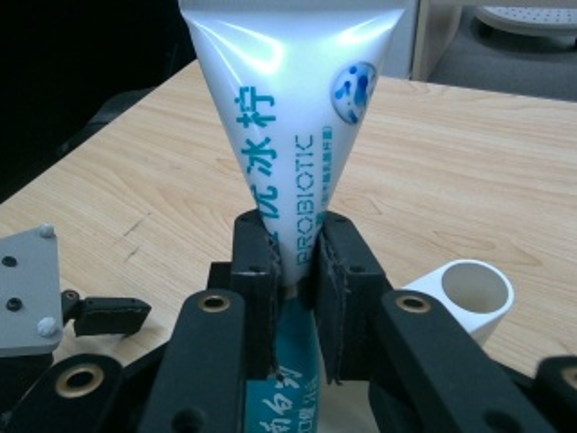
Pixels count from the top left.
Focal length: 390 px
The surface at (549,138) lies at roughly 32 centimeters from the camera.
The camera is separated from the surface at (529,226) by 27 centimeters.
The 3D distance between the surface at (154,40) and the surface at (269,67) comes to 160 centimeters.
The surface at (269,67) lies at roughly 7 centimeters from the camera.
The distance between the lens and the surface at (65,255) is 29 centimeters.
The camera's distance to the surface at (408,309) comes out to 7 centimeters.
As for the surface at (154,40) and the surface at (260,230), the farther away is the surface at (154,40).
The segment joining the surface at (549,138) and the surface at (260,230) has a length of 32 centimeters.
